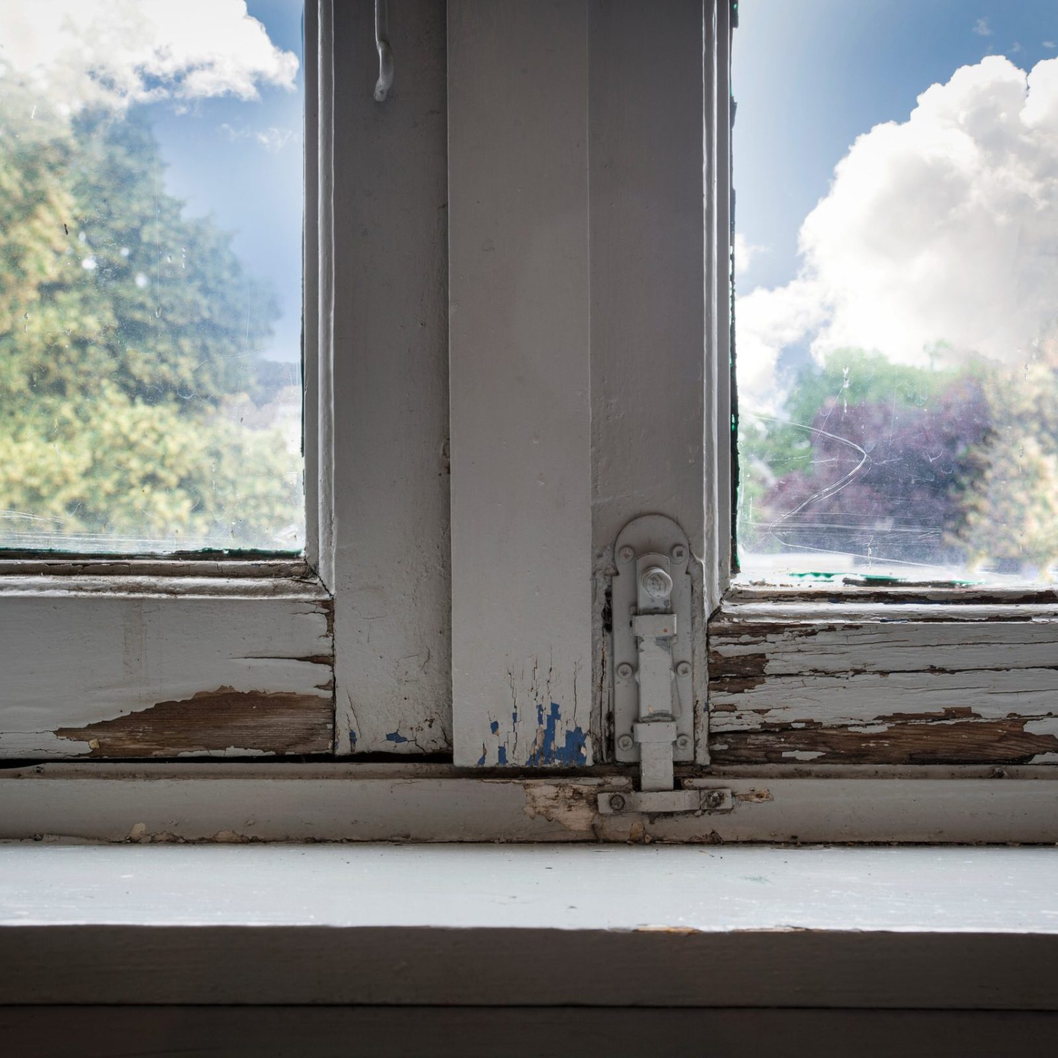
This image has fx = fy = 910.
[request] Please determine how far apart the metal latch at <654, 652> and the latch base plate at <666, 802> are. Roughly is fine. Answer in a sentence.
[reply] As the crow flies, the metal latch at <654, 652> to the latch base plate at <666, 802> is 6 centimeters.
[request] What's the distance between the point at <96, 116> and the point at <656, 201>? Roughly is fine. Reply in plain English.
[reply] Straight-line distance, the point at <96, 116> to the point at <656, 201>: 26 centimeters.
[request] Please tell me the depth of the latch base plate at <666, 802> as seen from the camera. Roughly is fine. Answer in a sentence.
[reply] The camera sees the latch base plate at <666, 802> at a depth of 39 centimeters.
